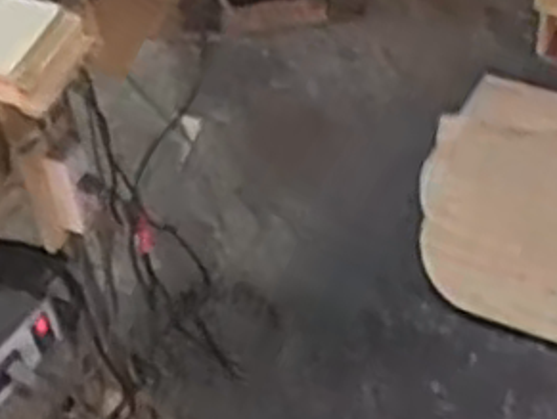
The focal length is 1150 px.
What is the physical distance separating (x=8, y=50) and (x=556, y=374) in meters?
0.91

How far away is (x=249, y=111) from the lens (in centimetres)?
203.5

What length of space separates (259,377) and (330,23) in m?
0.72

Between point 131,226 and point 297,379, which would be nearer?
point 131,226

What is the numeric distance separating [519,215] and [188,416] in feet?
1.88

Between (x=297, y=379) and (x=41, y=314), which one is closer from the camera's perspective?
(x=41, y=314)

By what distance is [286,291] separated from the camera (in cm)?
183.3

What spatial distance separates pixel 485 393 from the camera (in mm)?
1596

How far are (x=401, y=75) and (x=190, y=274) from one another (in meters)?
0.55

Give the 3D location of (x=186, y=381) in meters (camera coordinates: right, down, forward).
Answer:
(-0.129, 0.242, 1.613)

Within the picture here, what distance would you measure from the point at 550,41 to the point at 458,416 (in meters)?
0.67

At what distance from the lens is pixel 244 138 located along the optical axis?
6.643ft

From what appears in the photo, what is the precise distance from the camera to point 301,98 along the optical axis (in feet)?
6.85

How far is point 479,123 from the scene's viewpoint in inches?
71.92

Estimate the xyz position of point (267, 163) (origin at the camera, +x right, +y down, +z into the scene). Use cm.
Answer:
(-2.0, -8.2, 203.9)

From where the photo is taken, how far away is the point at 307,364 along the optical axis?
1.64 metres

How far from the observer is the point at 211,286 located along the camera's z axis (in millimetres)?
1815

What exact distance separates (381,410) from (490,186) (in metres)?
0.39

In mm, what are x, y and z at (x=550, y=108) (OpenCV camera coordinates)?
(429, -160, 1802)

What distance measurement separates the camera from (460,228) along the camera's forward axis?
5.649 ft
